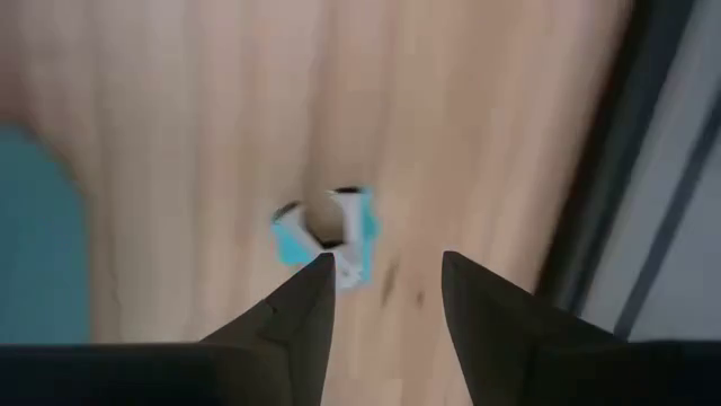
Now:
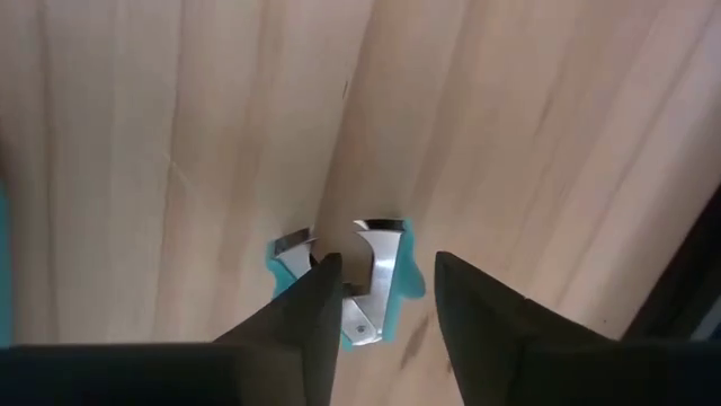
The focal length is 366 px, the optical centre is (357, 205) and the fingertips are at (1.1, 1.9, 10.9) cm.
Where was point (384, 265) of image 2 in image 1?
[354, 219]
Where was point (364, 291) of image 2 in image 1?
[343, 241]
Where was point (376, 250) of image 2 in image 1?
[346, 209]
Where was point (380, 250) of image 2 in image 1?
[348, 209]
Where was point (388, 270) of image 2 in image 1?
[358, 223]
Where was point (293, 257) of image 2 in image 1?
[288, 219]
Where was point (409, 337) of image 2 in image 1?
[384, 280]
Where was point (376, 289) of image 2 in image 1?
[351, 239]
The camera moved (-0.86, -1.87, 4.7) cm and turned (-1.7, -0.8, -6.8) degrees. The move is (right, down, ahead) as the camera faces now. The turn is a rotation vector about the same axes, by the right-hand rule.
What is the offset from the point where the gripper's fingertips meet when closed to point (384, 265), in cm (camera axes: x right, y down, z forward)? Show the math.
Same point in image 1: (354, 219)
Lens distortion: small
Corrected for the turn = (354, 219) rotated by (1.7, 0.8, 6.8) degrees = (358, 208)
Disparity in y = 208 − 265 = -57 px
Pixels from centre = 208 − 205 = 3 px
Depth = (focal length × move down − pixels from centre × move ahead) / disparity = (366 × (-1.87) − 3 × 4.7) / (-57) = (-684.42 − 14.1) / (-57) = -698.52 / (-57) = 12.3 cm
Right of the camera = (x − centre x) × depth / focal length = (384 − 357) × 12.3 / 366 = 0.9 cm
Down from the camera = (y − centre y) × depth / focal length = (265 − 205) × 12.3 / 366 = 2.0 cm
From the fingertips = (right, down, depth) − fingertips = (0.9, 2.0, 12.3) − (1.1, 1.9, 10.9) = (-0.2, 0.1, 1.4) cm
Between the fingers? maybe
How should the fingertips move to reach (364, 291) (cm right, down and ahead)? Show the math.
Same point in image 1: (343, 241)
Lens distortion: small
Corrected for the turn = (343, 241) rotated by (1.7, 0.8, 6.8) degrees = (345, 228)
Disparity in y = 228 − 291 = -63 px
Pixels from centre = 228 − 205 = 23 px
Depth = (focal length × move down − pixels from centre × move ahead) / disparity = (366 × (-1.87) − 23 × 4.7) / (-63) = (-684.42 − 108.1) / (-63) = -792.52 / (-63) = 12.6 cm
Right of the camera = (x − centre x) × depth / focal length = (364 − 357) × 12.6 / 366 = 0.2 cm
Down from the camera = (y − centre y) × depth / focal length = (291 − 205) × 12.6 / 366 = 3.0 cm
From the fingertips = (right, down, depth) − fingertips = (0.2, 3.0, 12.6) − (1.1, 1.9, 10.9) = (-0.9, 1.1, 1.7) cm
Between the fingers? maybe
